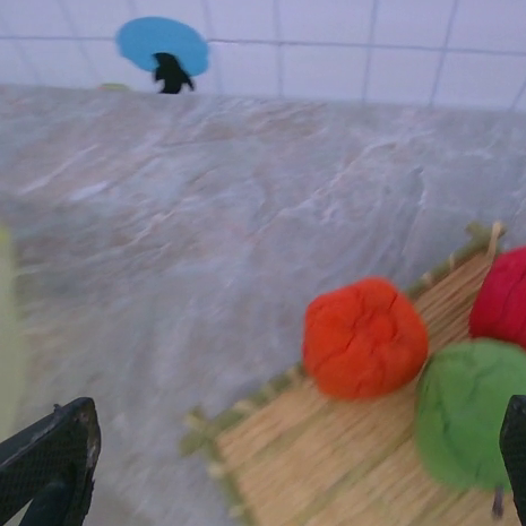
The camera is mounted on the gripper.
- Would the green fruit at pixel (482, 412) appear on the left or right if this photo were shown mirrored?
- left
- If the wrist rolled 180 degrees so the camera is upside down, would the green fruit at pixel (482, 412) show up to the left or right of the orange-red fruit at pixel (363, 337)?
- left
